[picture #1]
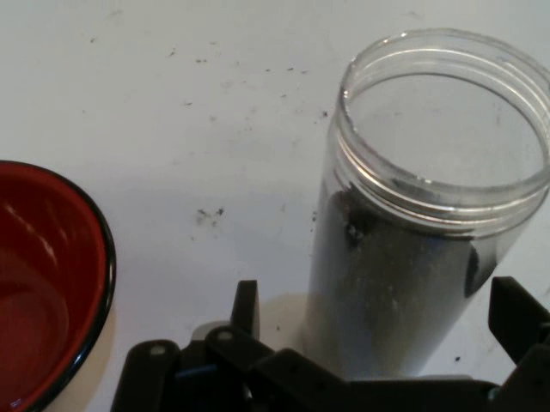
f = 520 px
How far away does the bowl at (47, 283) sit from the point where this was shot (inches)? 11.7 inches
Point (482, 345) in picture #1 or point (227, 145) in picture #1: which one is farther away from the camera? point (227, 145) in picture #1
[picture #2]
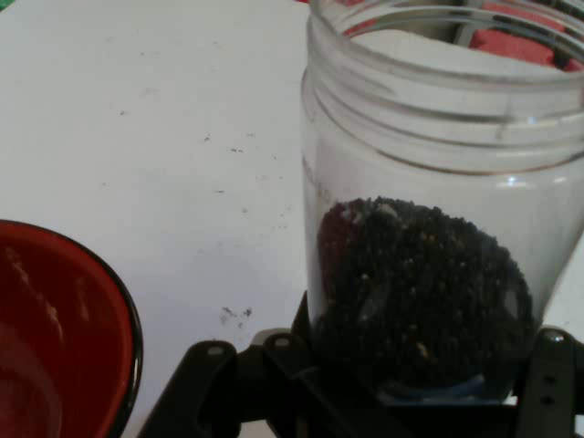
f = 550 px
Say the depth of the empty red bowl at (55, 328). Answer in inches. 10.5 inches
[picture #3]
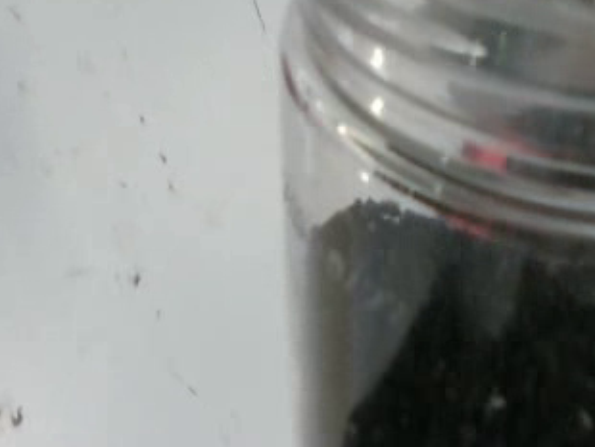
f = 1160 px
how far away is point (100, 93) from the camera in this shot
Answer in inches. 16.8 inches
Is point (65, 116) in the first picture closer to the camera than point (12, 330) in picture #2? no
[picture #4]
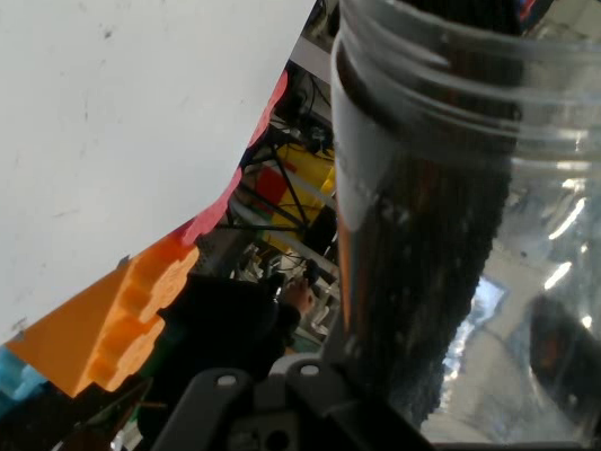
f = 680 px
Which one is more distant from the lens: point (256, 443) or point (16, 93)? point (16, 93)
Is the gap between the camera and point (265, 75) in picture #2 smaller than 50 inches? yes
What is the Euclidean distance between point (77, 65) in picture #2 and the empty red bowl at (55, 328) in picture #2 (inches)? 11.1 inches
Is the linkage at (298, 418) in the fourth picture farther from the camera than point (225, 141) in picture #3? no
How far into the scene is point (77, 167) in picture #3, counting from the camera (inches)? 16.1 inches
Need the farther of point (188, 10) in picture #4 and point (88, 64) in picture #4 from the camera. point (188, 10) in picture #4
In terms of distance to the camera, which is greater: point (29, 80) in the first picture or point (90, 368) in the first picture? point (29, 80) in the first picture
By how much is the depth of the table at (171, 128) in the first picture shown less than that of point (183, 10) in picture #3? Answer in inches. 4.4 inches
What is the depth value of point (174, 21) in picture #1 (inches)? 17.7 inches
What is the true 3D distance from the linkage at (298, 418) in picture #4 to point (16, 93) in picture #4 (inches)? 10.2 inches
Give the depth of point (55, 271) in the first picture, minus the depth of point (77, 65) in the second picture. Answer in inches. -6.8 inches
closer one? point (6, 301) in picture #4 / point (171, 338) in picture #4 point (6, 301) in picture #4
